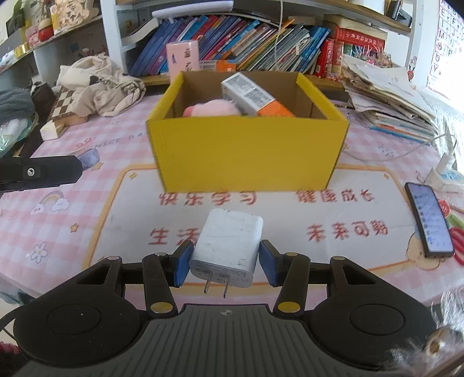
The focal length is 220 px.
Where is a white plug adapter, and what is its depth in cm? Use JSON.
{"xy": [229, 242], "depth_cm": 12.8}
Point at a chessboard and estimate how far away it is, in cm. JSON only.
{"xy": [62, 112], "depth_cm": 46.1}
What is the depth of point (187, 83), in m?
0.378
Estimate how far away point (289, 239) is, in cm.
25.1
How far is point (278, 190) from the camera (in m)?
0.305
